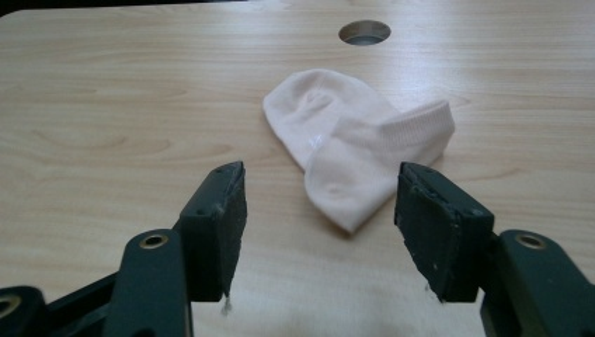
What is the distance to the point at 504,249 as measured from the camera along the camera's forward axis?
65mm

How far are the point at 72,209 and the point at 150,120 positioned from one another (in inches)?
3.52

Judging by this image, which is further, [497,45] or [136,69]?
[136,69]

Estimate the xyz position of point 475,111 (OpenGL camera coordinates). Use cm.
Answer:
(12.4, 3.9, -21.1)

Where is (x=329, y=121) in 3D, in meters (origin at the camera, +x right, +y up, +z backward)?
(0.023, 0.034, -0.222)

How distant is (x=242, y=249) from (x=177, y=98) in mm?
162

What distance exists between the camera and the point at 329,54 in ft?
0.922

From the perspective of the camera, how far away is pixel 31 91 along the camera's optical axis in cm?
30.8

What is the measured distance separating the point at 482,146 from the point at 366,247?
0.102 m

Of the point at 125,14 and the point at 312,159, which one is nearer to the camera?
the point at 312,159

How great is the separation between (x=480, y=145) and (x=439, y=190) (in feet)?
0.452

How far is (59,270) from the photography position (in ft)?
0.572

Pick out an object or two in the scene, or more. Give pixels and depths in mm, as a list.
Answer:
- crumpled sock (355, 143): 184 mm

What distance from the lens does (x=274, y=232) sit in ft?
0.563

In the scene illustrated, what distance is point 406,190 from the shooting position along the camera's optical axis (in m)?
0.092

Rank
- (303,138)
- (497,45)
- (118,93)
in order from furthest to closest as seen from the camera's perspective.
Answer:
(118,93)
(497,45)
(303,138)

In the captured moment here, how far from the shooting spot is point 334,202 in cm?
16.6

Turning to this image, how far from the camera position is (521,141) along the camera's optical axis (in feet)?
0.622
